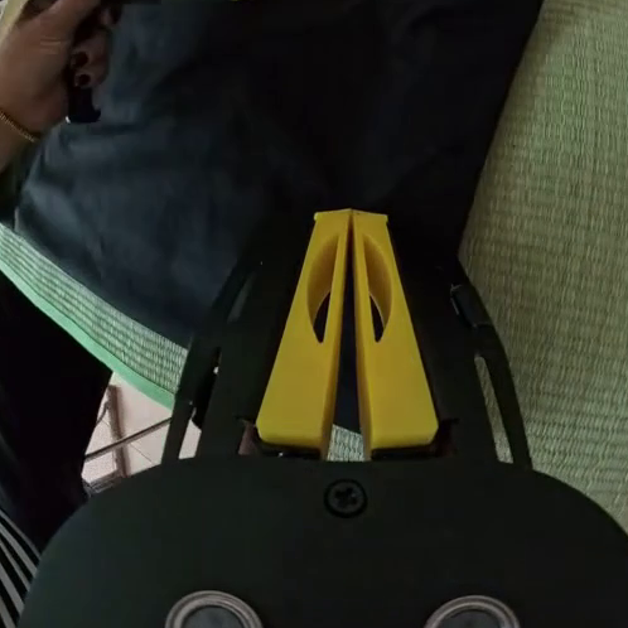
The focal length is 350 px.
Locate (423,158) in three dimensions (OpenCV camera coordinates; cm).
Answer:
(6.2, -8.6, 17.8)

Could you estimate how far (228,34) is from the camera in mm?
230

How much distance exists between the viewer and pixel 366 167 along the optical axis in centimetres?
19.6

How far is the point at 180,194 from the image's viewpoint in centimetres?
26.4

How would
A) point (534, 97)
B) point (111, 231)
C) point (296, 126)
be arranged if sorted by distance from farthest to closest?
point (111, 231) > point (296, 126) > point (534, 97)

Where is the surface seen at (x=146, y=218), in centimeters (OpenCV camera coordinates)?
(-14.8, -7.7, 28.4)

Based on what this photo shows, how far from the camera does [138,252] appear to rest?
0.956ft

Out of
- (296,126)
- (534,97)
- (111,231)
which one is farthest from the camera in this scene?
(111,231)

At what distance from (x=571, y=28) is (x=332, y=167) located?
19.0 cm

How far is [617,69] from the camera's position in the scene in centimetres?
13.0

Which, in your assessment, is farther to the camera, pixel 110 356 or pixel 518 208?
pixel 110 356

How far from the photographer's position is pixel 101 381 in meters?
0.56

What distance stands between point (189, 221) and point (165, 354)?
115mm

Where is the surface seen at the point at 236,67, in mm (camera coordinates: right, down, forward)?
(-67, -191, 230)

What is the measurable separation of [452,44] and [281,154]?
134mm

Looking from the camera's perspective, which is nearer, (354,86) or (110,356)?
(354,86)

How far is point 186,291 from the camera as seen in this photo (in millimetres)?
265

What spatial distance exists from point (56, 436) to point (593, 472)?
633 mm

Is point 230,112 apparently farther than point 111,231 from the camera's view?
No

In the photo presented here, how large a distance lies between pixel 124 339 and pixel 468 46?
1.202 feet

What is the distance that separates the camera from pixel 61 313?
0.37 m

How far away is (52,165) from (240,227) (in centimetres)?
34.9

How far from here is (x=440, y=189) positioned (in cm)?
17.6
